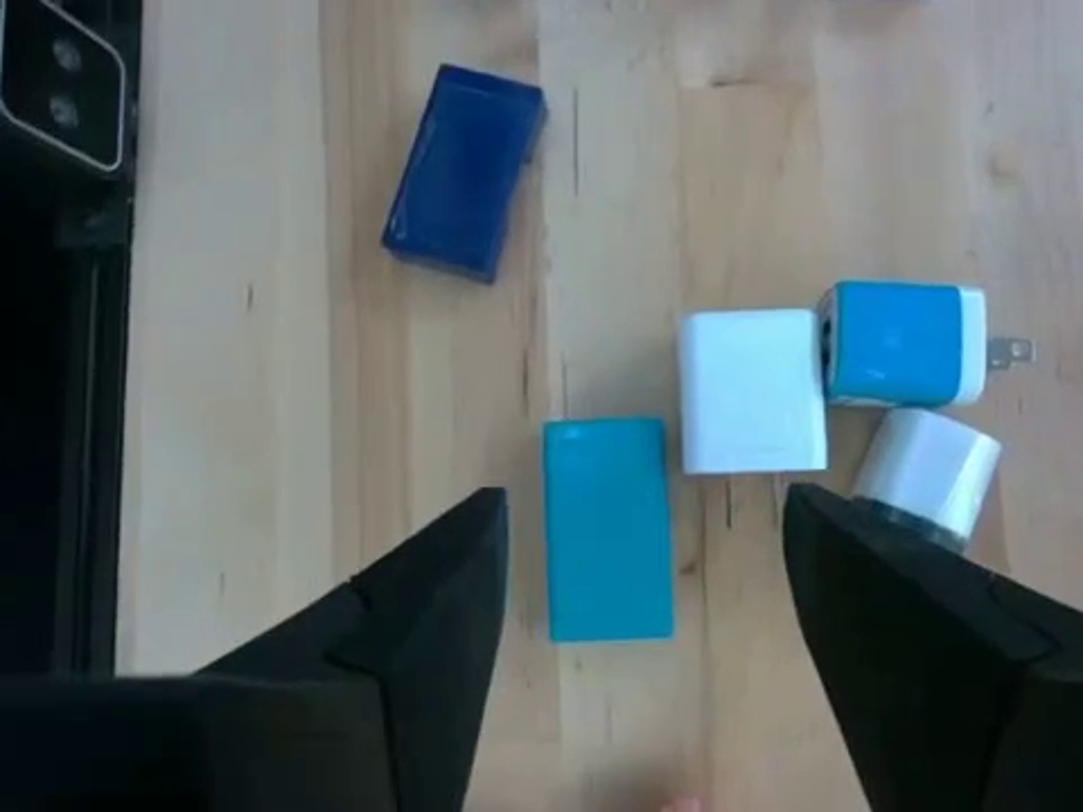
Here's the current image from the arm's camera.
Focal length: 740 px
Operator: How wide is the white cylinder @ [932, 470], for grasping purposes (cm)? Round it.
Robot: approx. 3 cm
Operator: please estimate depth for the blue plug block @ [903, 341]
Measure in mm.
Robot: approx. 195 mm
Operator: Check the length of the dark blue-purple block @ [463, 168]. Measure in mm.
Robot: approx. 63 mm
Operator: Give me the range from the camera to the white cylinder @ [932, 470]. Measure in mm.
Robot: approx. 192 mm
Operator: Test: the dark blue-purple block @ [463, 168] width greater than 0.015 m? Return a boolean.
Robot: true
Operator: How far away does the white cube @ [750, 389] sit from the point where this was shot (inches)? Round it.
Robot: approx. 8 in
